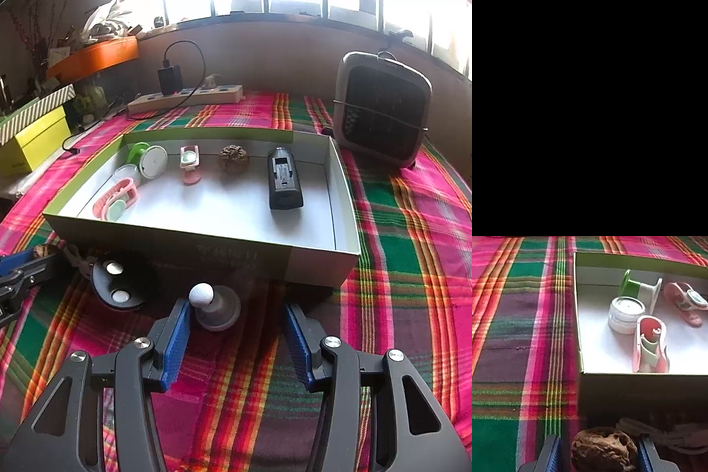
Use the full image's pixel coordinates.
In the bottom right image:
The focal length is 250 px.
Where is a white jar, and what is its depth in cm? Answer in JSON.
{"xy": [625, 313], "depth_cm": 17.6}
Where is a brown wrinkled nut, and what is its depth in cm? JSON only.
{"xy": [604, 455], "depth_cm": 10.3}
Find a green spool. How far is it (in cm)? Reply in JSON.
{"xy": [635, 286], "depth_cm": 19.1}
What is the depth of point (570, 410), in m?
0.144
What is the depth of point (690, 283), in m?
0.234
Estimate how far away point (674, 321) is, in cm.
20.7
